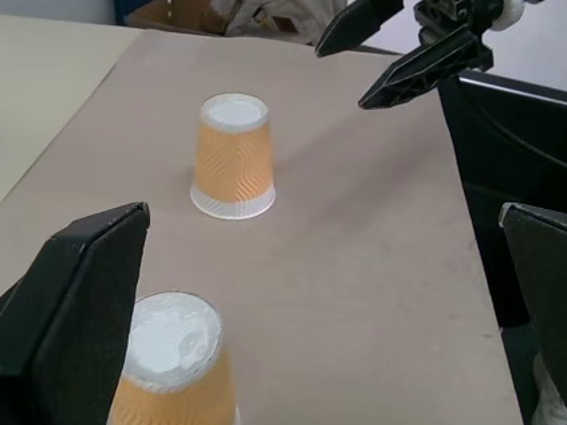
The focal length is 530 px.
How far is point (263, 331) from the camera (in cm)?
34.7
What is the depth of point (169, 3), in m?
1.474
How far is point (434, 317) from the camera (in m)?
0.364
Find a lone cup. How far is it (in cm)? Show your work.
Location: (235, 156)
Endpoints: (233, 94), (233, 219)
Apparent size = 219 - 94 = 125 px
True size ≈ 10.0 cm
Distance = focal length × true size / apparent size = 530 × 10.0 / 125 = 42.4 cm
